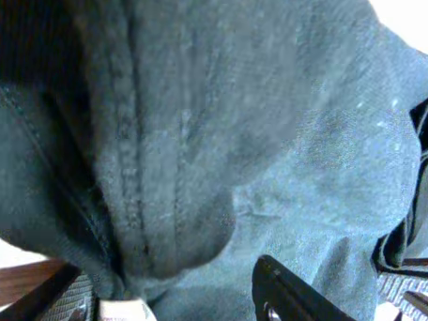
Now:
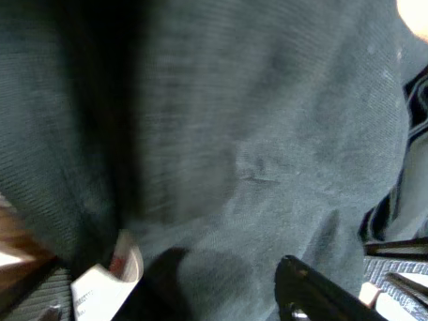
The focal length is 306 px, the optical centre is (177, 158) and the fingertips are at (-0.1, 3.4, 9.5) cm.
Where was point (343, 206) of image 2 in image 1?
[353, 235]
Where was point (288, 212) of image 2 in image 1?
[292, 246]
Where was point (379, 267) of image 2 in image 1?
[397, 285]
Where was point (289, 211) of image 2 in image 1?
[293, 244]
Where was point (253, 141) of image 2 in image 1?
[248, 183]
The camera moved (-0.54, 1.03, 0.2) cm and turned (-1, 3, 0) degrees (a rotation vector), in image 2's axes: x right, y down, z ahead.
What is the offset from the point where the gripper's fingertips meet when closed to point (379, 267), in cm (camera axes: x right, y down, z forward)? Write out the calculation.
Match in image 1: (397, 285)
Lens distortion: small
Without the rotation = (397, 285) rotated by (1, -3, 0) degrees = (372, 274)
Disparity in x = 372 - 379 = -7 px, too small to triangulate
Depth: about 19.3 cm
Right of the camera: about 12.9 cm
Down from the camera: about 6.9 cm
Offset = (right, down, depth) - fingertips = (12.9, 6.9, 19.3) - (-0.1, 3.4, 9.5) = (13.0, 3.5, 9.8) cm
Would closing now pinch that exact spot? no
